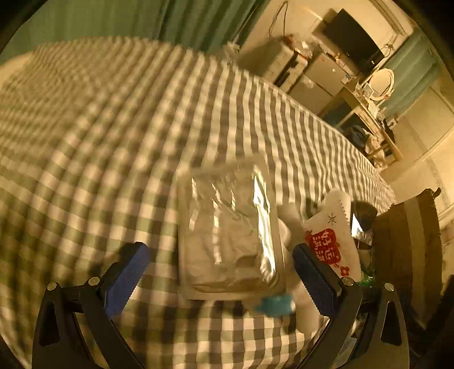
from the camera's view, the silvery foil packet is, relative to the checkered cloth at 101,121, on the right.
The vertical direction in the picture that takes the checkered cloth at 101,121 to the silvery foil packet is down.
